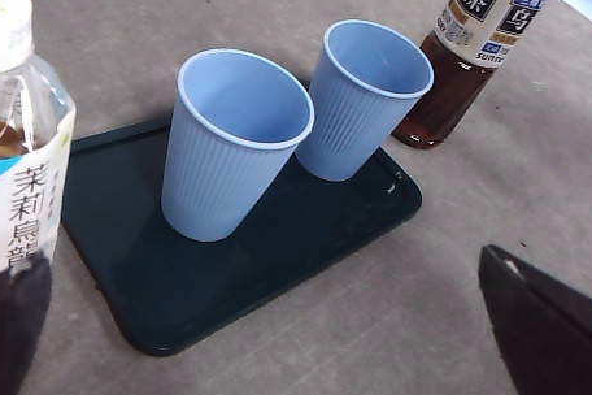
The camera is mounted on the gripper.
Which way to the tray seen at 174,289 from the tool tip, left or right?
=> left
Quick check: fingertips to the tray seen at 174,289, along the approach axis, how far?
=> ~0.199 m
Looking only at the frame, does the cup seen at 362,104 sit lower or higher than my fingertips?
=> higher
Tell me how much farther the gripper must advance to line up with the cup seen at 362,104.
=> ~0.278 m
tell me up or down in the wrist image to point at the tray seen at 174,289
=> down
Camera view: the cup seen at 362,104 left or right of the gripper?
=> right
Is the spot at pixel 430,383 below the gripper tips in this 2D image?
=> yes
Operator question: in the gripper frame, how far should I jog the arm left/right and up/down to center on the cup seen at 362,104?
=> 0.064 m to the right, 0.057 m down
